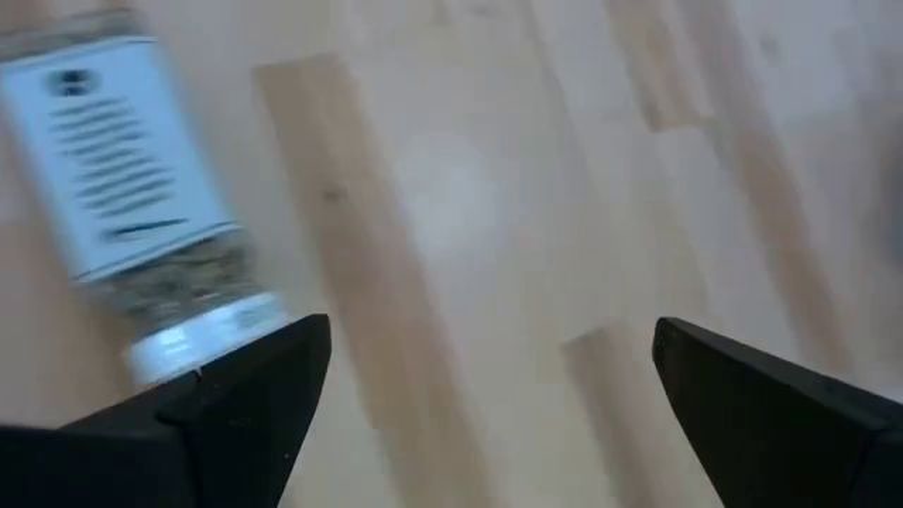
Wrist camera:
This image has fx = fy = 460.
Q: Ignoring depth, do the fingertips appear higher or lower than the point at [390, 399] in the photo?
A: In the photo, the fingertips appear higher than the point at [390, 399].
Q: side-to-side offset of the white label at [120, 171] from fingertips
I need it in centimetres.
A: Estimate: 10.4cm left.
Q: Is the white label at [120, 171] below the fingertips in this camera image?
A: No.
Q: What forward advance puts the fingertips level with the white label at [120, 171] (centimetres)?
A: 3.3cm in the pointing direction.
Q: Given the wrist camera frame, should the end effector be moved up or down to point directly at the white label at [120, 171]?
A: Up from the camera's view.
